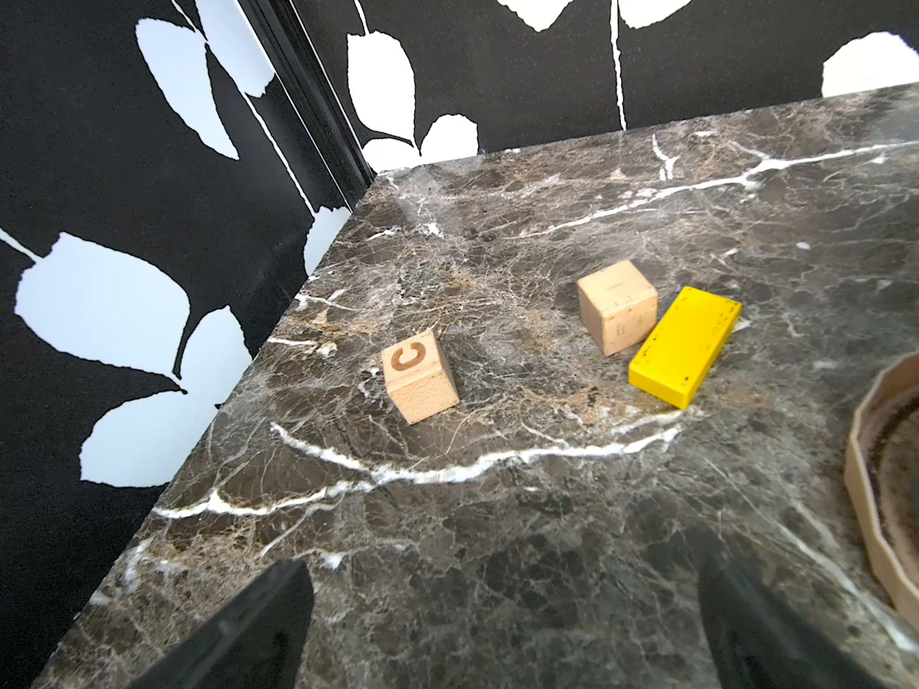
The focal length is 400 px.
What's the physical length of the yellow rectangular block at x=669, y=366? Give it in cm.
~5.8 cm

